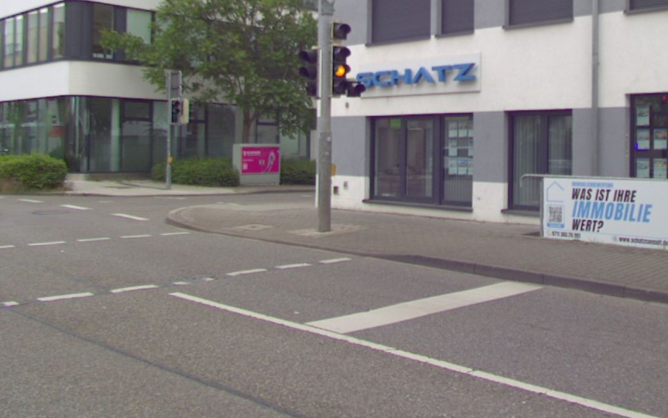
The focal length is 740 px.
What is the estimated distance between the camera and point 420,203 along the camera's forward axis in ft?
56.2

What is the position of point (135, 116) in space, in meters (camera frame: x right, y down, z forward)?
(-9.72, -4.53, 37.99)

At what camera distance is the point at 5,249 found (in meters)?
12.3

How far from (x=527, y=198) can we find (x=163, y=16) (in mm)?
24007

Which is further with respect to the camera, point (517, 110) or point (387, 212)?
point (387, 212)

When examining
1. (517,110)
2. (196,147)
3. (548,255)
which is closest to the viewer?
(548,255)

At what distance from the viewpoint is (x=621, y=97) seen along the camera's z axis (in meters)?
11.0

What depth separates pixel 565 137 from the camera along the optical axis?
12.2 m

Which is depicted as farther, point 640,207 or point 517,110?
point 517,110

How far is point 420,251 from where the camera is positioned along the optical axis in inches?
441

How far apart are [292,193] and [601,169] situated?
21461mm

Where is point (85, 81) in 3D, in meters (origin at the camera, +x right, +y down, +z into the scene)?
(-9.91, -5.05, 30.91)

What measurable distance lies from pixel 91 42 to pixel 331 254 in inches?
909

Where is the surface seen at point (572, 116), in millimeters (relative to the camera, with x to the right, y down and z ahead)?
(3929, -1455, 11705)

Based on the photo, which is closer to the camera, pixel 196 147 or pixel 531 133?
pixel 531 133

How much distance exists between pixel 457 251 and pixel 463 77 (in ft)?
12.5

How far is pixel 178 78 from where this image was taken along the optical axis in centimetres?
3343

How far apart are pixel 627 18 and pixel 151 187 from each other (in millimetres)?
25319

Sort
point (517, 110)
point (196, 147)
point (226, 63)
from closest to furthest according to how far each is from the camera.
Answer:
point (517, 110) → point (226, 63) → point (196, 147)

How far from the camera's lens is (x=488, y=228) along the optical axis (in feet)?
43.2

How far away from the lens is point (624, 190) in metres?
11.1

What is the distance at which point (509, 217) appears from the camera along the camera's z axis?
42.7ft

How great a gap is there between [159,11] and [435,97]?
2183cm
